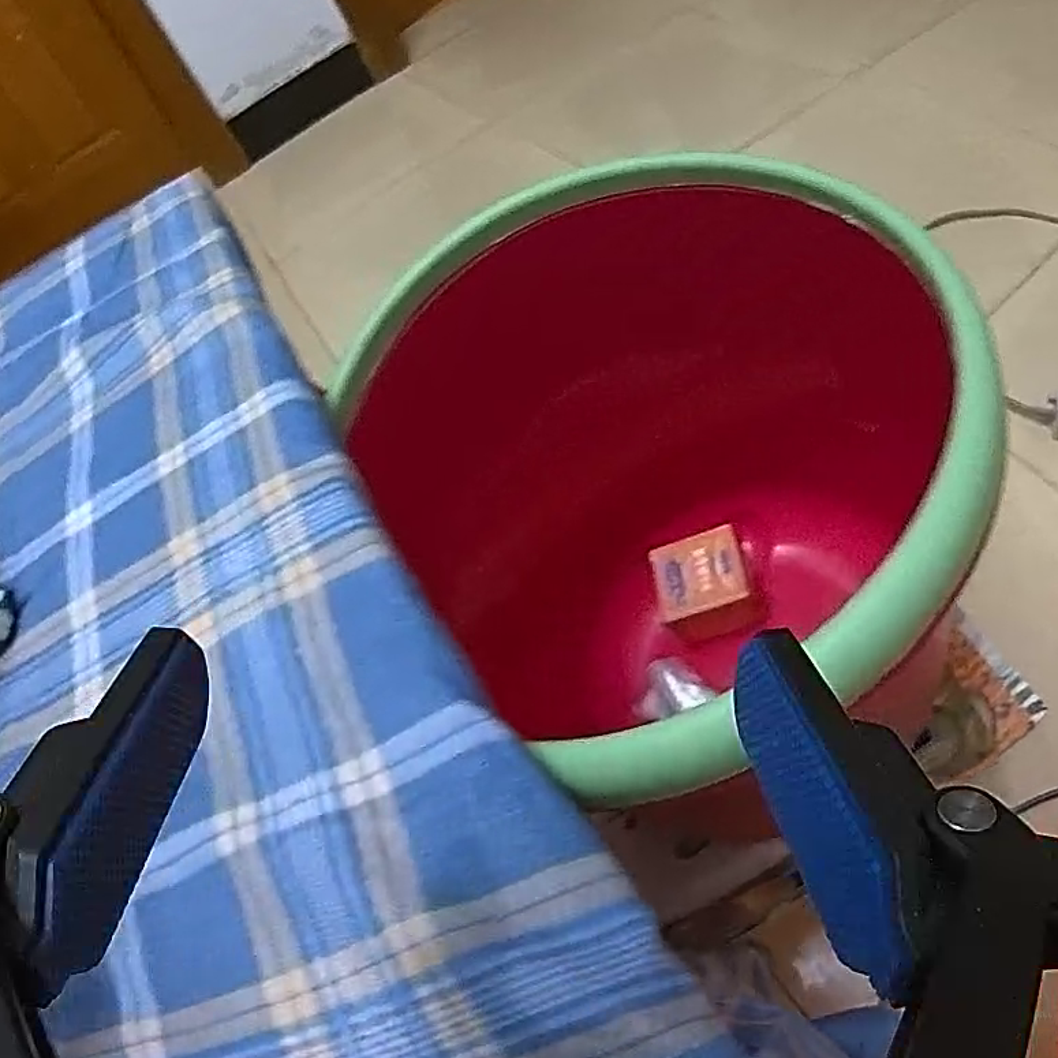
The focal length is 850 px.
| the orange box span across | 2.0 in. |
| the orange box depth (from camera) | 16.8 in. |
